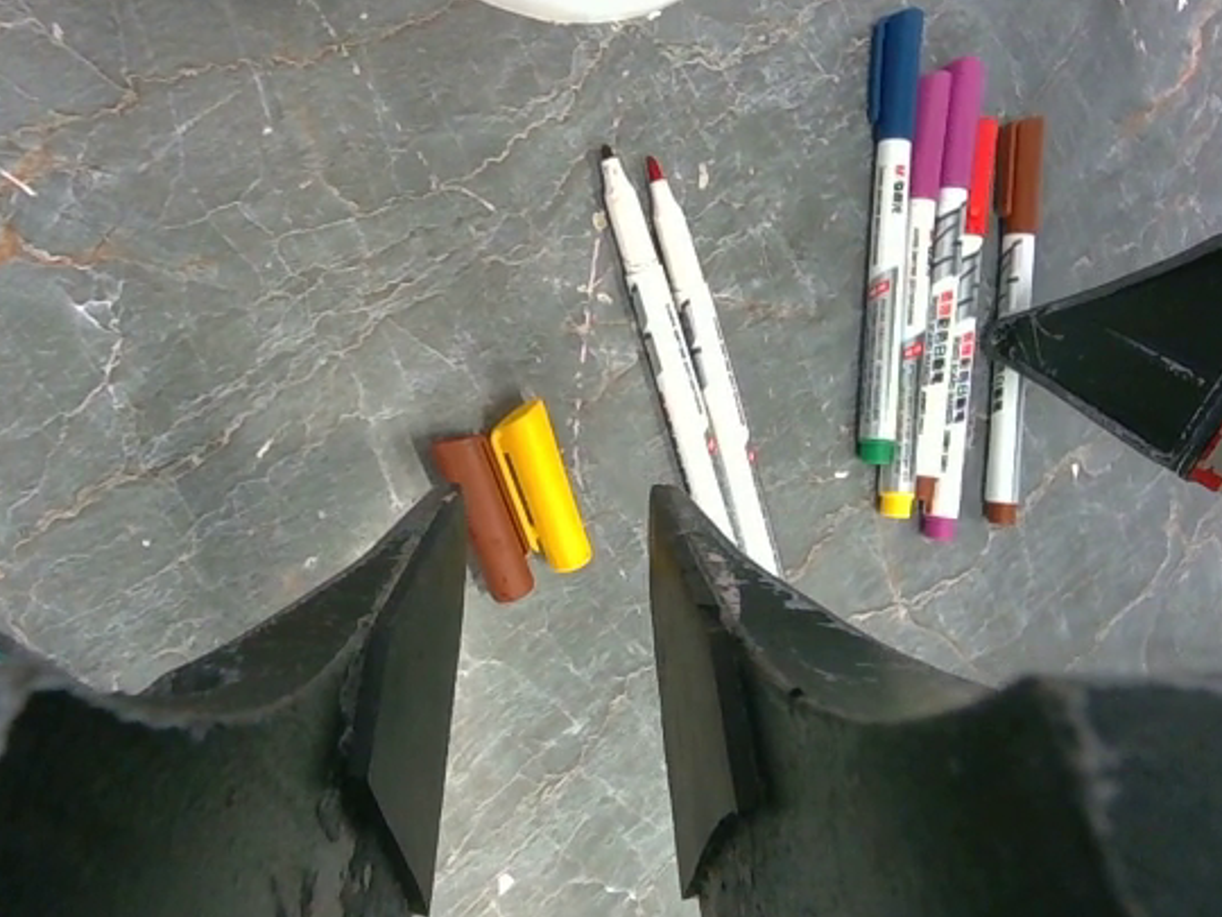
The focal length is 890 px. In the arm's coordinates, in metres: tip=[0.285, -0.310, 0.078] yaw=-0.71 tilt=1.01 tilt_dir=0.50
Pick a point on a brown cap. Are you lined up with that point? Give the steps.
Brown cap: at (460, 458)
Going straight down, the gripper lands at: (424, 482)
Gap right in the picture ≈ 0.005 m
Gap up in the picture ≈ 0.006 m
Picture right, in the arm's axes = (cos(yaw), sin(yaw)) = (cos(-0.71), sin(-0.71)) = (0.758, -0.652)
Picture up, in the arm's axes = (-sin(yaw), cos(yaw)) = (0.652, 0.758)
Move = gap right × picture right + gap up × picture up = 0.005 × (0.758, -0.652) + 0.006 × (0.652, 0.758) = (0.008, 0.001) m
New position = tip + move = (0.285, -0.310) + (0.008, 0.001) = (0.293, -0.309) m
Distance to move = √(0.008² + 0.001²) = 0.008 m
Lined up (within 0.02 m)? 0.008 < 0.02, so yes
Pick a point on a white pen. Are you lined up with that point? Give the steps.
White pen: at (648, 284)
Going straight down, the gripper lands at: (424, 482)
Gap right in the picture ≈ 0.057 m
Gap up in the picture ≈ 0.049 m
Picture right, in the arm's axes = (cos(yaw), sin(yaw)) = (cos(-0.71), sin(-0.71)) = (0.758, -0.652)
Picture up, in the arm's axes = (-sin(yaw), cos(yaw)) = (0.652, 0.758)
Move = gap right × picture right + gap up × picture up = 0.057 × (0.758, -0.652) + 0.049 × (0.652, 0.758) = (0.075, 0.000) m
New position = tip + move = (0.285, -0.310) + (0.075, 0.000) = (0.360, -0.310) m
Distance to move = √(0.075² + 0.000²) = 0.075 m
Lined up (within 0.02 m)? 0.075 ≥ 0.02, so no
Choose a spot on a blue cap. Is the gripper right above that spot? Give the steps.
Blue cap: at (899, 30)
Going straight down, the gripper lands at: (424, 482)
Gap right in the picture ≈ 0.148 m
Gap up in the picture ≈ 0.132 m
Picture right, in the arm's axes = (cos(yaw), sin(yaw)) = (cos(-0.71), sin(-0.71)) = (0.758, -0.652)
Picture up, in the arm's axes = (-sin(yaw), cos(yaw)) = (0.652, 0.758)
Move = gap right × picture right + gap up × picture up = 0.148 × (0.758, -0.652) + 0.132 × (0.652, 0.758) = (0.198, 0.004) m
New position = tip + move = (0.285, -0.310) + (0.198, 0.004) = (0.483, -0.306) m
Distance to move = √(0.198² + 0.004²) = 0.198 m
Lined up (within 0.02 m)? 0.198 ≥ 0.02, so no
